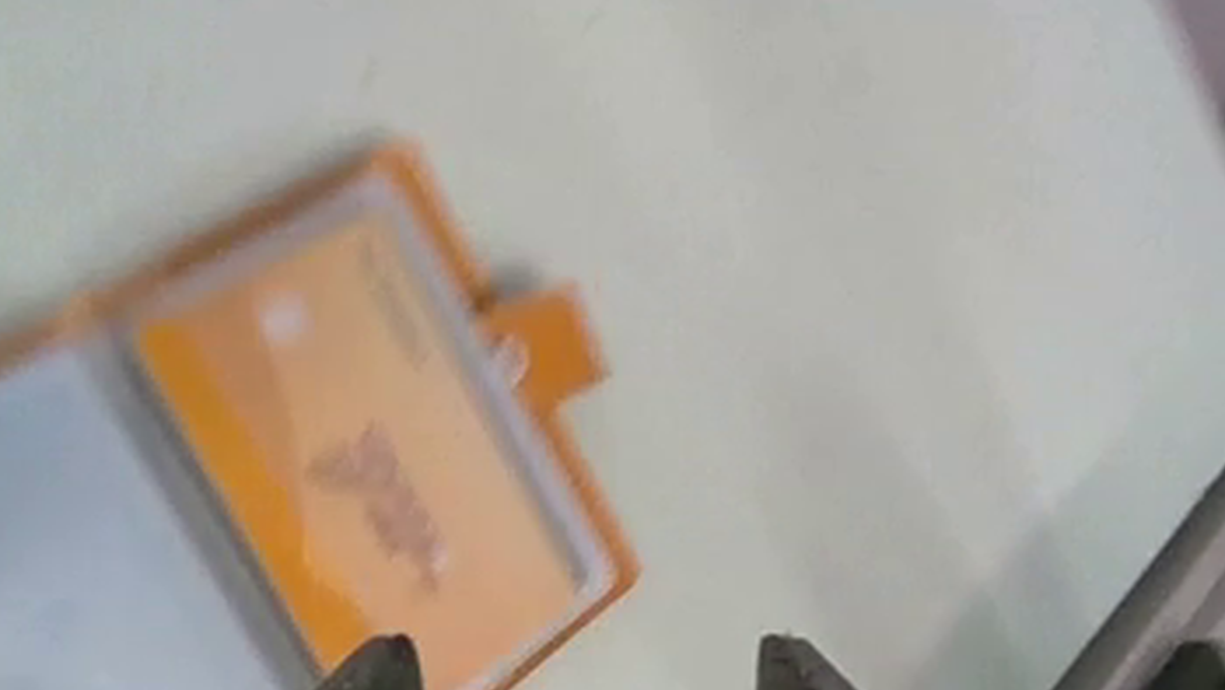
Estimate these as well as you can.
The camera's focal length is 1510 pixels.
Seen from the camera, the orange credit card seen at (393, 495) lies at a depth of 28.2 cm.
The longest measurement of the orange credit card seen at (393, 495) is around 9.5 cm.
